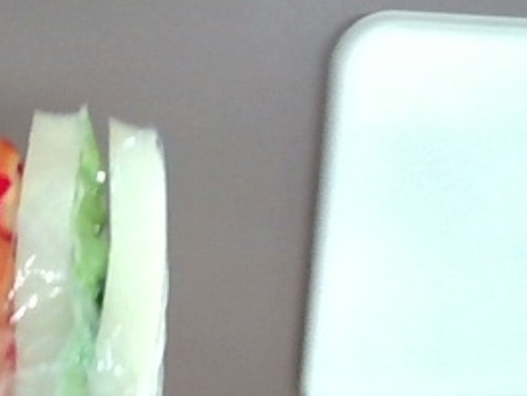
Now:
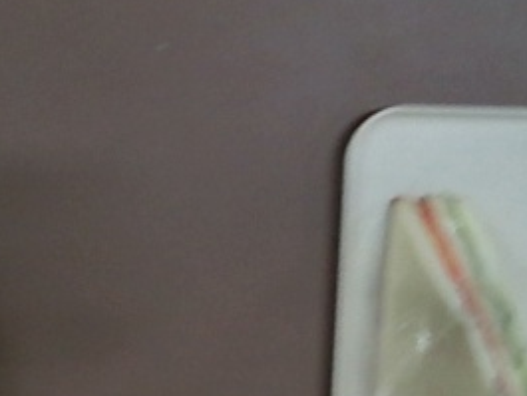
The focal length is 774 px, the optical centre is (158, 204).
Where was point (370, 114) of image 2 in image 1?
[361, 18]
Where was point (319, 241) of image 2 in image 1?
[302, 152]
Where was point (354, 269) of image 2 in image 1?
[337, 182]
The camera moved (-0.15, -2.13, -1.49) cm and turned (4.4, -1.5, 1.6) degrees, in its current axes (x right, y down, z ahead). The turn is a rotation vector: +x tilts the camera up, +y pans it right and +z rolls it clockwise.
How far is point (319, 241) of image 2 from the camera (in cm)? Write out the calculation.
Same point in image 1: (302, 152)
Lens distortion: small
Without the rotation = (302, 152) rotated by (-4.4, 1.5, -1.6) degrees = (322, 207)
Shift in y = 207 - 241 = -34 px
Pixels from centre = 207 - 204 = 3 px
Depth = (focal length * move down - pixels from centre * move ahead) / shift = (774 * (-2.13) - 3 * (-1.49)) / (-34) = (-1648.62 - (-4.47)) / (-34) = -1644.15 / (-34) = 48.4 cm
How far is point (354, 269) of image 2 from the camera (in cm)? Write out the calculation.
Same point in image 1: (337, 182)
Lens distortion: small
Without the rotation = (337, 182) rotated by (-4.4, 1.5, -1.6) degrees = (359, 236)
Shift in y = 236 - 269 = -33 px
Pixels from centre = 236 - 204 = 32 px
Depth = (focal length * move down - pixels from centre * move ahead) / shift = (774 * (-2.13) - 32 * (-1.49)) / (-33) = (-1648.62 - (-47.68)) / (-33) = -1600.94 / (-33) = 48.5 cm
